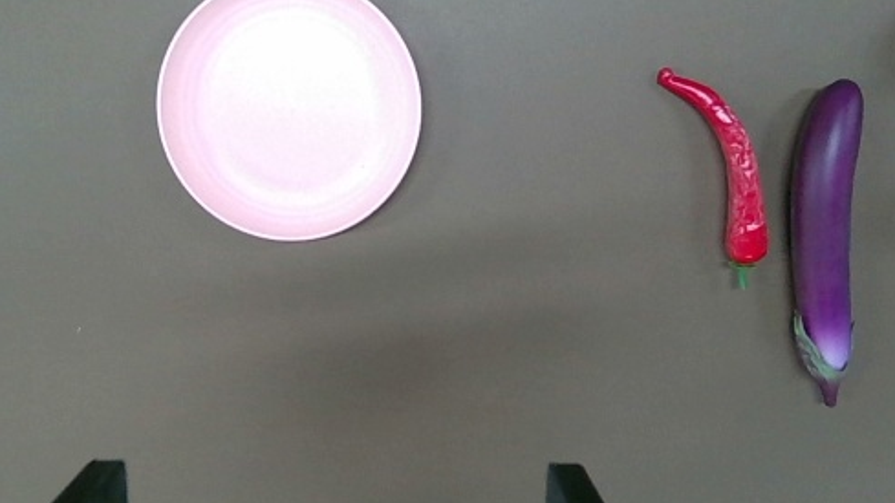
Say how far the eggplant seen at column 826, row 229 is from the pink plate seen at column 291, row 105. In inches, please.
around 16.0 inches
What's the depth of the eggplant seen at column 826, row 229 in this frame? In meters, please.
around 0.515 meters
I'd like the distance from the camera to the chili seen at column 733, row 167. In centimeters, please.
around 52.7 centimeters
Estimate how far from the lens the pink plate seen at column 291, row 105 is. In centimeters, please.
around 54.4 centimeters
